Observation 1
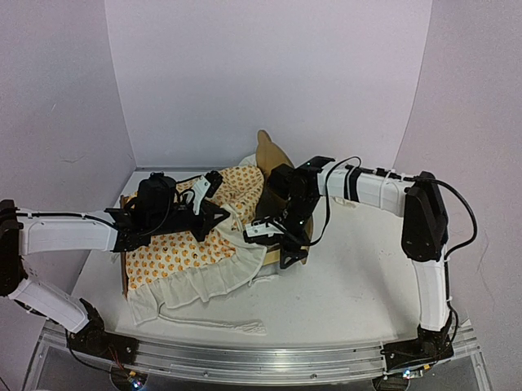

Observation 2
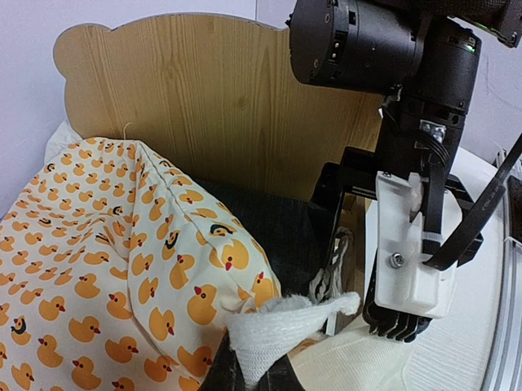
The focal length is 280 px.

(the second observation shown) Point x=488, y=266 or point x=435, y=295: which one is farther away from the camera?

I'd go with point x=488, y=266.

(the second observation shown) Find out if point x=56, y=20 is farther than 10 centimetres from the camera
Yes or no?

yes

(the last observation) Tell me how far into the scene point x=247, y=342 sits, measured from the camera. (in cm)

It's roughly 6.9 centimetres from the lens.

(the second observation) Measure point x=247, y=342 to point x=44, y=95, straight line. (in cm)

Straight line: 51.8 centimetres.

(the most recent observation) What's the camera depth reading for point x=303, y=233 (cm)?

Its depth is about 27.1 centimetres.

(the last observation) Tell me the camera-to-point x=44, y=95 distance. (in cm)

Depth: 37.2 centimetres.

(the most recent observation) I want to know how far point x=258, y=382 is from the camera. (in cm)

It's about 6.3 centimetres away.

